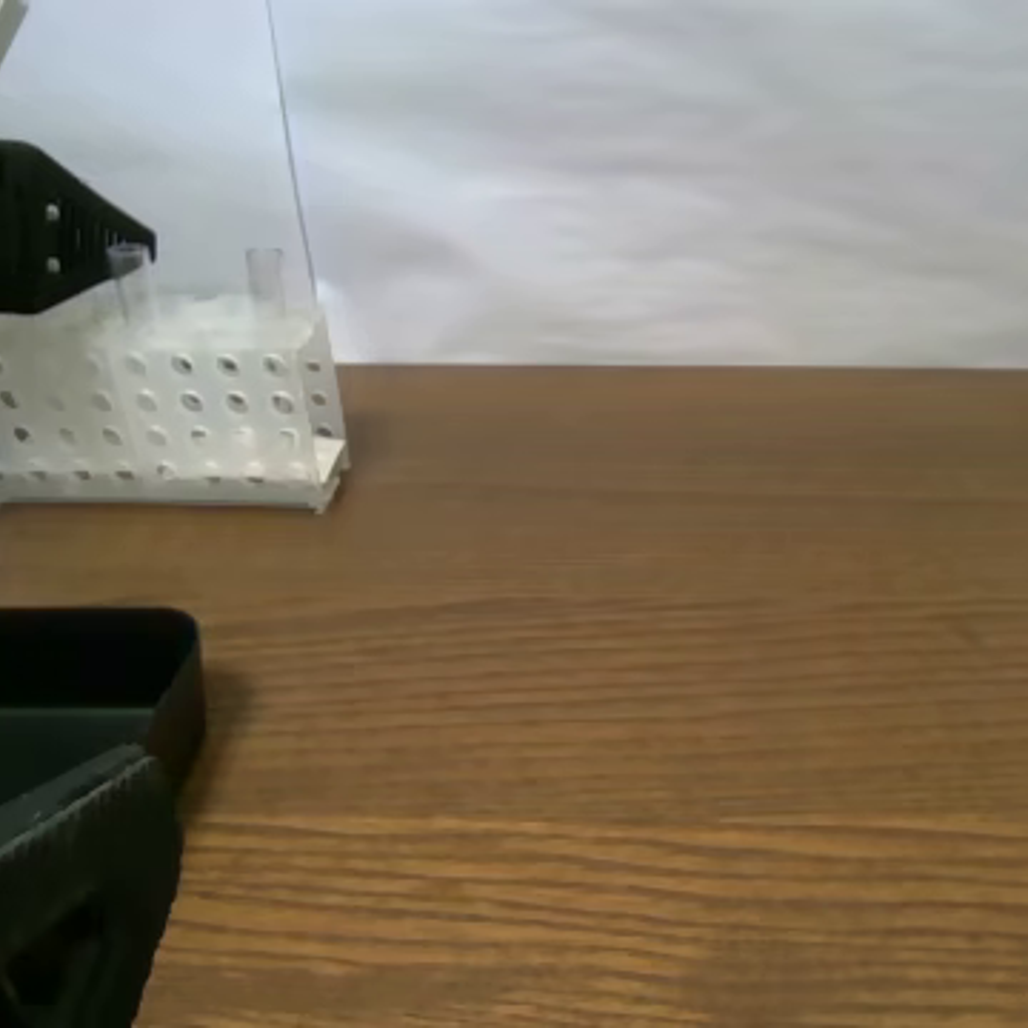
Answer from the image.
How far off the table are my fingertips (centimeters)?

17.7 centimeters

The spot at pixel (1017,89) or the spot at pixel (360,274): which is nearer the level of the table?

the spot at pixel (360,274)

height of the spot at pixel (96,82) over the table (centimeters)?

17.7 centimeters

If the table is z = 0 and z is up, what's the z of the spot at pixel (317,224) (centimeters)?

9.4 centimeters

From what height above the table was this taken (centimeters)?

25.6 centimeters

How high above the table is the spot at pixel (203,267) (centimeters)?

6.7 centimeters

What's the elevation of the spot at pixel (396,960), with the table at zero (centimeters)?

0.0 centimeters

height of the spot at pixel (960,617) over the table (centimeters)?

0.0 centimeters

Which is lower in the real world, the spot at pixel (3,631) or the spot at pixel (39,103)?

the spot at pixel (3,631)

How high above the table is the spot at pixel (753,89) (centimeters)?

17.4 centimeters

